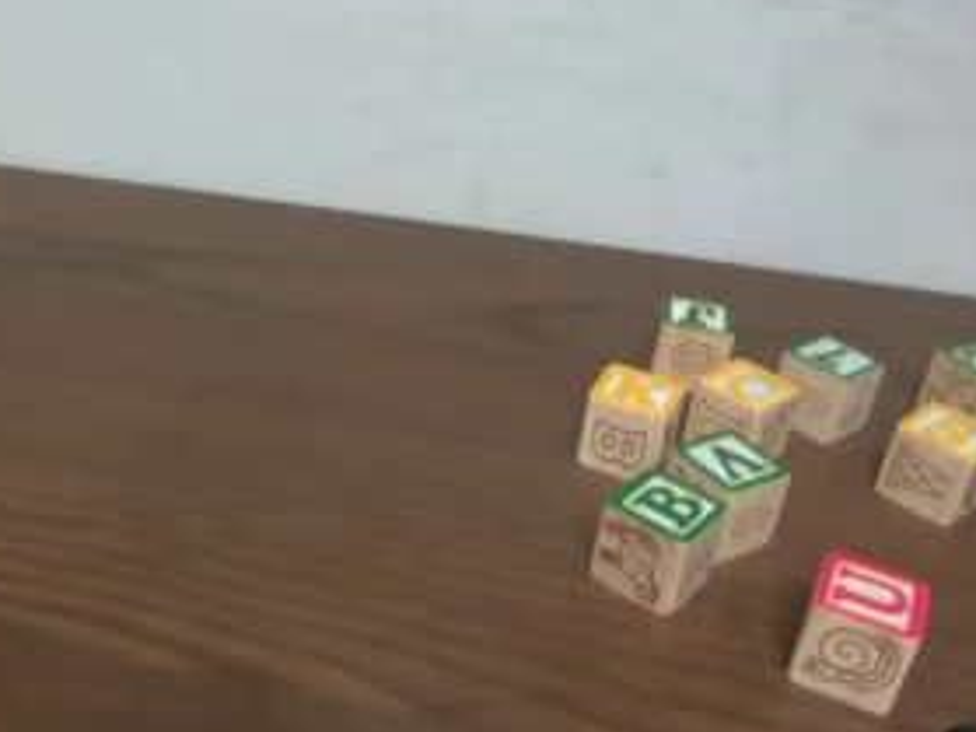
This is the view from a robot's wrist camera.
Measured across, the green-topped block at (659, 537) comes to 4 cm.
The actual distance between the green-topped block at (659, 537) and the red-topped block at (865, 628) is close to 6 cm.
